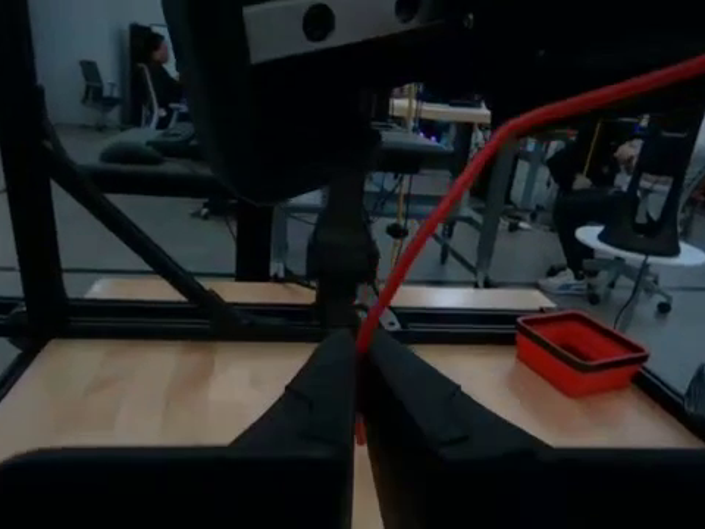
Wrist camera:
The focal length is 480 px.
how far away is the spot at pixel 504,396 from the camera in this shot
56.3 centimetres or so.
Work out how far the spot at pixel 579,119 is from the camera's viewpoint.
The depth is 10.6 centimetres.
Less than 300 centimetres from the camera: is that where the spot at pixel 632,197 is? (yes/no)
yes
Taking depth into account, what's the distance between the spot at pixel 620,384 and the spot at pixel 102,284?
About 71.7 centimetres.
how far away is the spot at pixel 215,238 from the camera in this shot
The camera is 322.8 centimetres from the spot at pixel 215,238.
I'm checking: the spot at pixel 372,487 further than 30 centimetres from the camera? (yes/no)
yes
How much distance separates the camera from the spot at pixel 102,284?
Around 69.6 centimetres.
